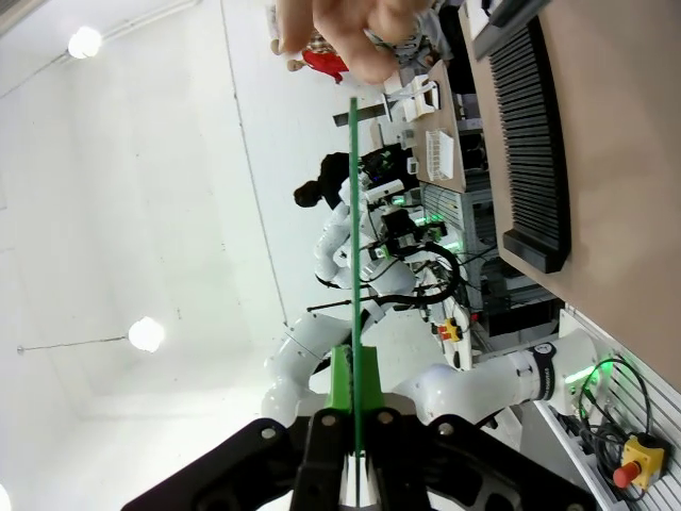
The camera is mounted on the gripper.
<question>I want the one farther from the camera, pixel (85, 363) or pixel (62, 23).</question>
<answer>pixel (85, 363)</answer>
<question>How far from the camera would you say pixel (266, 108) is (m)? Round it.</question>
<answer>4.7</answer>
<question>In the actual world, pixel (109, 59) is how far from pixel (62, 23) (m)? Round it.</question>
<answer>1.0</answer>
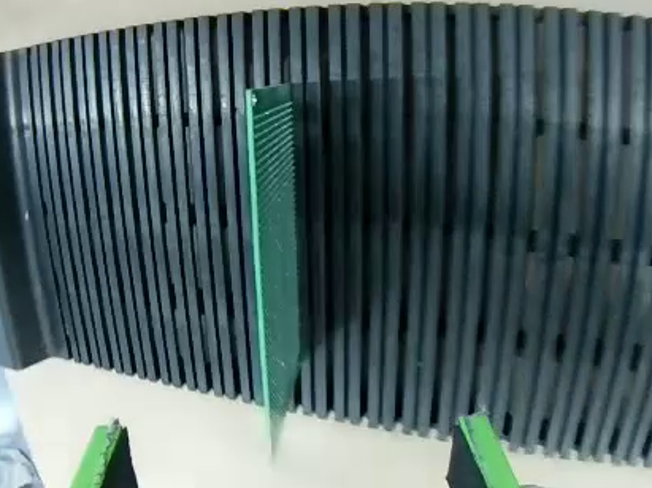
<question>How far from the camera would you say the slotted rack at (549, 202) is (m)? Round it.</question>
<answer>0.2</answer>
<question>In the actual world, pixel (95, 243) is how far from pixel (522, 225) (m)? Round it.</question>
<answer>0.2</answer>
